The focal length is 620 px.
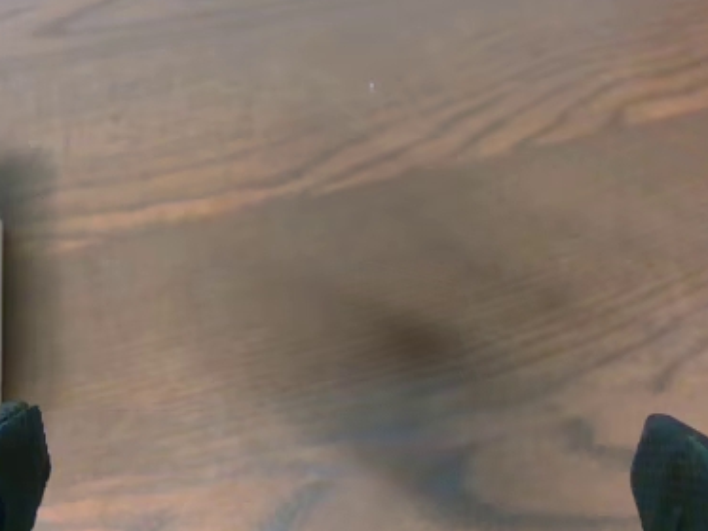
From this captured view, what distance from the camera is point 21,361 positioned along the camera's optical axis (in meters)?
0.353

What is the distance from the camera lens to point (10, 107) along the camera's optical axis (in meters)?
0.465

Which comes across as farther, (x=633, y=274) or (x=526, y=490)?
(x=633, y=274)

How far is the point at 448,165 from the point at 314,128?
3.97 inches

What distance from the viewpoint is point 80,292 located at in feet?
1.230

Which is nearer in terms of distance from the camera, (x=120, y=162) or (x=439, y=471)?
(x=439, y=471)

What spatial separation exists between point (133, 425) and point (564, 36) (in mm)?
416

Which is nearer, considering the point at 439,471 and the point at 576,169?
the point at 439,471

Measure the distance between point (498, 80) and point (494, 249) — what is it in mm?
150

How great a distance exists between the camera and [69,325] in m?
0.363

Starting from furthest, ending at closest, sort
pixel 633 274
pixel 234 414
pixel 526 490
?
pixel 633 274 → pixel 234 414 → pixel 526 490

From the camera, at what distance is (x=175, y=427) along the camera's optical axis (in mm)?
329

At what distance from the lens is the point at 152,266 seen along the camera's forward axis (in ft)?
1.256

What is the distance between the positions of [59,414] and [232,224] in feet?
0.491

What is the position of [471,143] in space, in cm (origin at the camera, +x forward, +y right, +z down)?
(42.5, 8.1, -8.5)

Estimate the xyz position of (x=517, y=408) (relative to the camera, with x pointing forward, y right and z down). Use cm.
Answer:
(32.7, 8.4, 7.4)

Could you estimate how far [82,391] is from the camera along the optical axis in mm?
341

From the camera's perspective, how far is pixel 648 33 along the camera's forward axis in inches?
18.77

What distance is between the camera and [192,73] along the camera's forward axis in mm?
476

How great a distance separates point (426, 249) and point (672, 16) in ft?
0.986

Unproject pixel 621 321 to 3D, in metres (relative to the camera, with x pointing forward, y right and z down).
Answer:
(0.351, 0.149, 0.031)

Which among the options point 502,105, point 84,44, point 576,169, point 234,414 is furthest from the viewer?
point 84,44

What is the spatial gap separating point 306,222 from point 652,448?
0.316 metres
